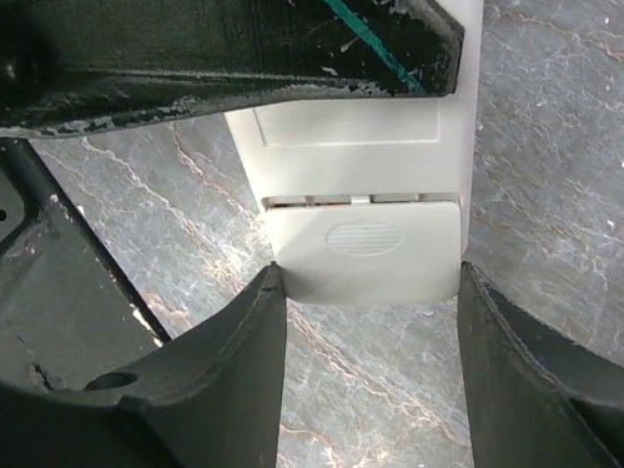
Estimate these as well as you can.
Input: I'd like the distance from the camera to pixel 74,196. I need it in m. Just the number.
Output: 0.30
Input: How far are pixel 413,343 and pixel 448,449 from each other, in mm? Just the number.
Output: 51
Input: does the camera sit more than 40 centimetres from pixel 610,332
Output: no
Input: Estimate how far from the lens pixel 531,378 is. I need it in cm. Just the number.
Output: 7
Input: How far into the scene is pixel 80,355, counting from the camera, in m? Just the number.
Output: 0.29
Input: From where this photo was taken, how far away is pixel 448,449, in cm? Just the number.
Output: 24
